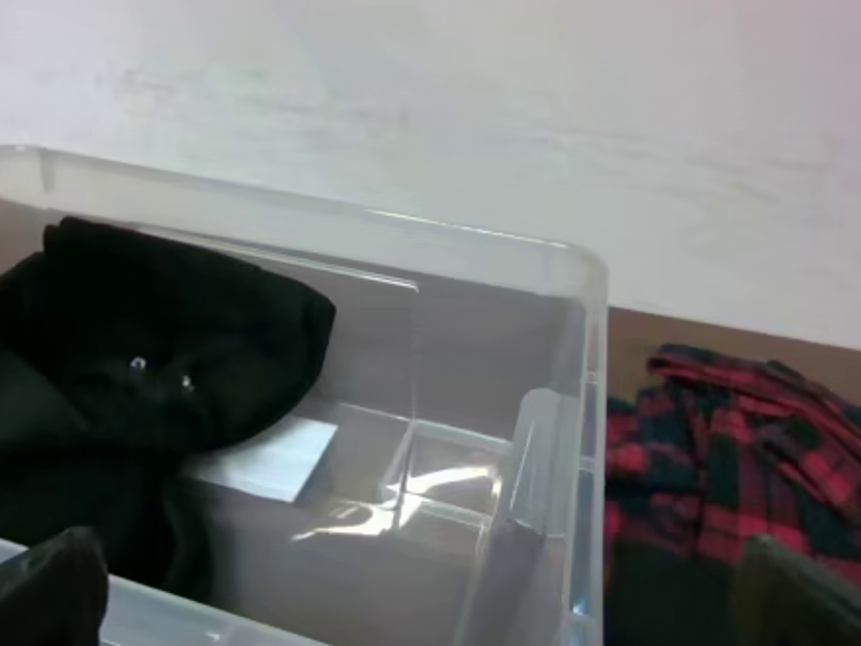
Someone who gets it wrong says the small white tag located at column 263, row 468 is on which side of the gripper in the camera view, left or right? right
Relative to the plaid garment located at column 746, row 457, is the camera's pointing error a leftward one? yes
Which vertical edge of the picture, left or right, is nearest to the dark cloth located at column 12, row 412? left
